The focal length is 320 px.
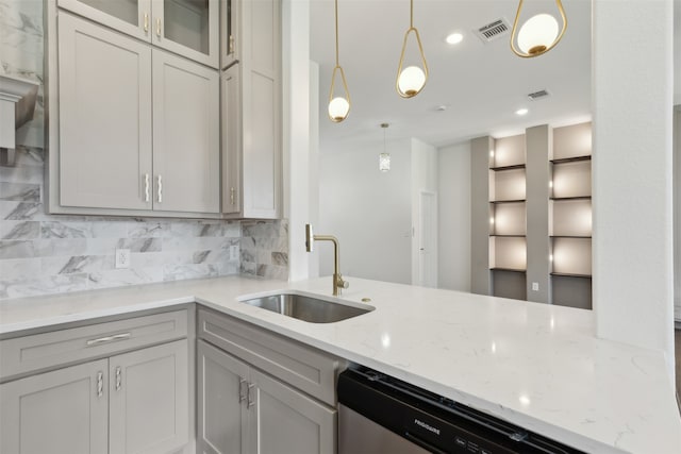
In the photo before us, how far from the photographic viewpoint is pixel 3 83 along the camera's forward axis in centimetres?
129

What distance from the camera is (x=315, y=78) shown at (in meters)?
3.21

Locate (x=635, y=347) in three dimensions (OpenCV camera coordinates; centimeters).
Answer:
(89, 36, 96)

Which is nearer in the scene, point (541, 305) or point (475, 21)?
point (541, 305)

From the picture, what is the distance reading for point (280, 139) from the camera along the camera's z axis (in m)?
2.22

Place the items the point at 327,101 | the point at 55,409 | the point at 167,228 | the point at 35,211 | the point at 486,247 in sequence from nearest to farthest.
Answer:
the point at 55,409 → the point at 35,211 → the point at 167,228 → the point at 327,101 → the point at 486,247

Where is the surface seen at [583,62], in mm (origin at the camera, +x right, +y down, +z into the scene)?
(2444, -1658, 3209)

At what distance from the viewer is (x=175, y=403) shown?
1693 mm

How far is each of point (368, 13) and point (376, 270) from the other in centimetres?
458

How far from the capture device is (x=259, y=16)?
2.10m

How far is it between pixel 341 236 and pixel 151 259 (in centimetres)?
493

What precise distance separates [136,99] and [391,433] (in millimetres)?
2053

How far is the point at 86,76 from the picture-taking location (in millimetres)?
1649

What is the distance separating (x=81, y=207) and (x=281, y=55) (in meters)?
1.55

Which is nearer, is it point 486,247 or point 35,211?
point 35,211

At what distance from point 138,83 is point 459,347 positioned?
6.87 feet

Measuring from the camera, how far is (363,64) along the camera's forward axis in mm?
3260

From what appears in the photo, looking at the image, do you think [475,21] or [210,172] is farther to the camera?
[475,21]

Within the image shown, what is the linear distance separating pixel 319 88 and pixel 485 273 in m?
4.20

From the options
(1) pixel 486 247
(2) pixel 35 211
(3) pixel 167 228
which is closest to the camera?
(2) pixel 35 211

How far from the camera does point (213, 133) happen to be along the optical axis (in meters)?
2.14

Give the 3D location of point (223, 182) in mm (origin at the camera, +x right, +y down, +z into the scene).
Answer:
(-789, -303, 2162)

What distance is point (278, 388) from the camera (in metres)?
1.23
